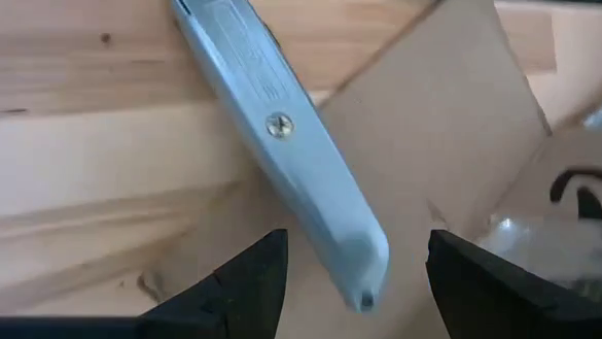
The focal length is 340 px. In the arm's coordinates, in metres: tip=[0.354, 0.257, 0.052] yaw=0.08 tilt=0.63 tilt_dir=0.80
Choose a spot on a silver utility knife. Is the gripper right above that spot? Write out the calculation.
Silver utility knife: pixel (278, 134)
Spot straight below the gripper: (335, 238)
Offset right in the image ≈ -0.020 m
Offset up in the image ≈ 0.038 m
Image right, in the arm's axes = (cos(yaw), sin(yaw)) = (cos(0.08), sin(0.08)) = (0.997, 0.080)
Image up, in the arm's axes = (-sin(yaw), cos(yaw)) = (-0.080, 0.997)
Move = offset right × image right + offset up × image up = -0.020 × (0.997, 0.080) + 0.038 × (-0.080, 0.997) = (-0.023, 0.036) m
New position = tip + move = (0.354, 0.257) + (-0.023, 0.036) = (0.331, 0.293) m
Distance to move = √((-0.023)² + 0.036²) = 0.043 m
Lined up (within 0.02 m)? 0.043 ≥ 0.02, so no
